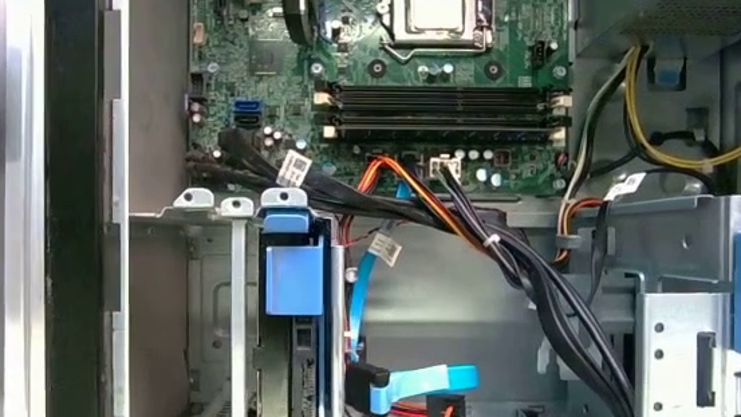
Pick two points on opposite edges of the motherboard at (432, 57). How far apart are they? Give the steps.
Real size ~ 24.2 cm
Edges: (192, 57), (568, 57)
Size in the image = 568 - 192 = 376 px
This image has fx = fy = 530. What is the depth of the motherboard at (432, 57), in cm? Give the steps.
Depth = focal length * real size / size in the image = 530 * 24.2 / 376 = 34.1 cm
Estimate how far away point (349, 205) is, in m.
0.28
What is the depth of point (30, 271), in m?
0.35
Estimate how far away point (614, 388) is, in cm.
23.2
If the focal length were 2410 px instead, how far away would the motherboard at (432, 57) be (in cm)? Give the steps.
Depth = focal length * real size / size in the image = 2410 * 24.2 / 376 = 155.1 cm
